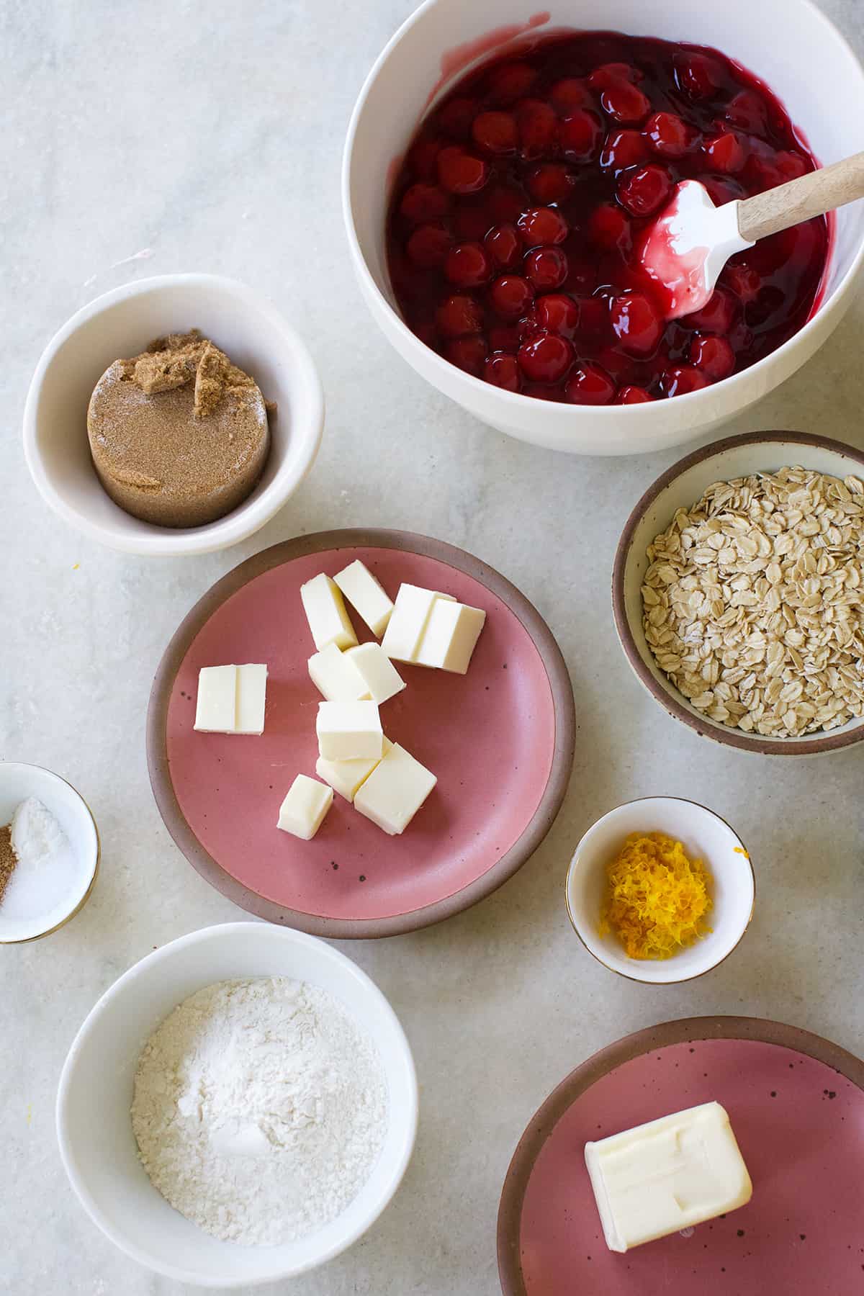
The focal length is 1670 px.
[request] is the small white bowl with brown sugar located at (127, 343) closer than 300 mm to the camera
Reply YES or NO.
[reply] NO
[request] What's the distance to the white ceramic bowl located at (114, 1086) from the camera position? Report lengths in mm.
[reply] 728 mm
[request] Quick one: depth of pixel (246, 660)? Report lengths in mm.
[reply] 761 mm
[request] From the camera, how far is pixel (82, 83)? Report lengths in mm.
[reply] 795 mm
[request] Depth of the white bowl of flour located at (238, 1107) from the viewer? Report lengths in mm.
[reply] 711 mm
